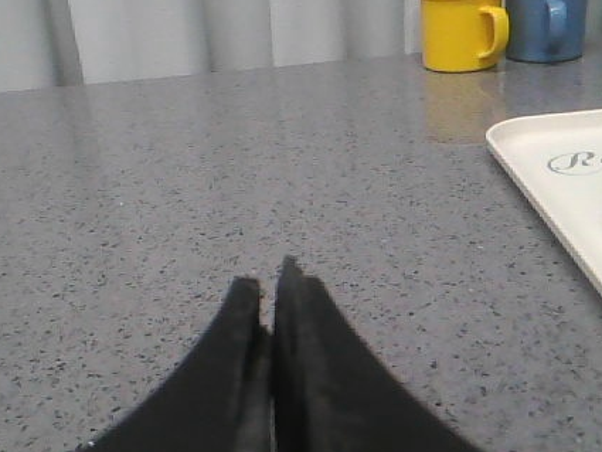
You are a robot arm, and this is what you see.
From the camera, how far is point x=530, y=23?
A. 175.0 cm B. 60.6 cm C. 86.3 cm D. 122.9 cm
B
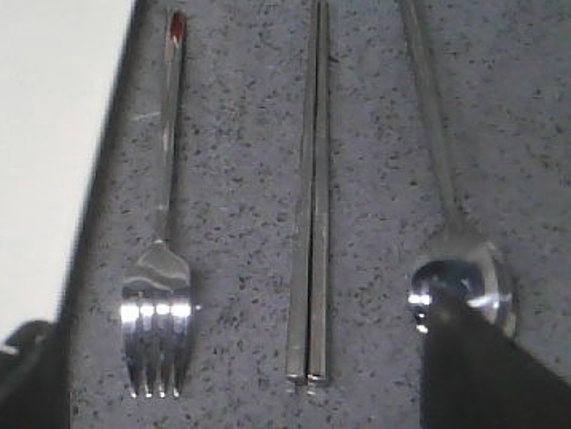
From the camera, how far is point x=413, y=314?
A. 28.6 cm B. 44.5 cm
A
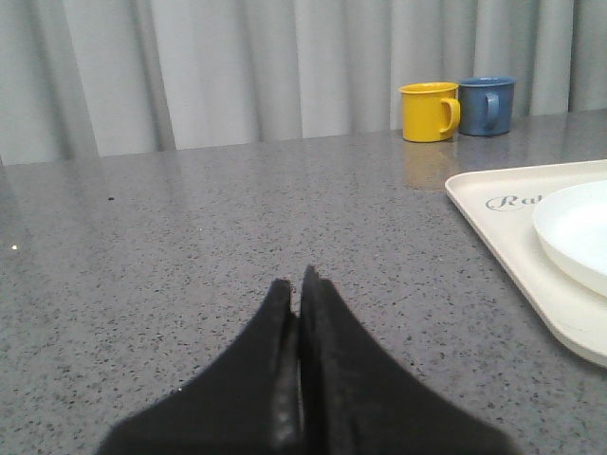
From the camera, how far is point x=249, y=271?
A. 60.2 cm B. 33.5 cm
B
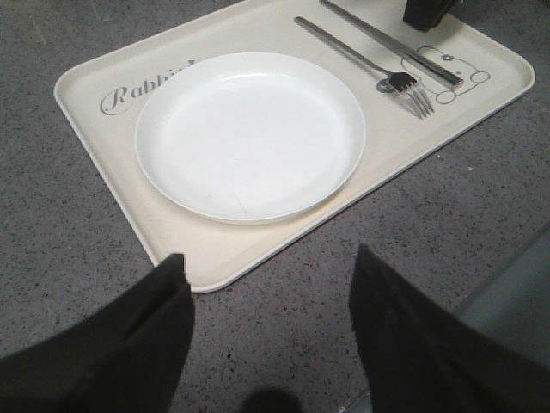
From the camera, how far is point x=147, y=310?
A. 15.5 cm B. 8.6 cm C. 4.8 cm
B
